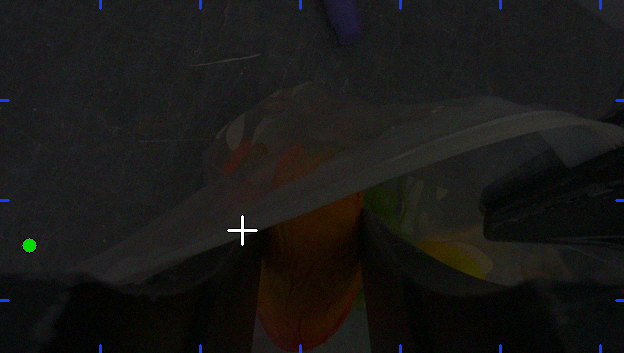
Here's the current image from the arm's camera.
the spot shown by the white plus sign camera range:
106 mm
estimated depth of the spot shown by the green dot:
257 mm
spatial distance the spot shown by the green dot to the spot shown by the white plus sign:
261 mm
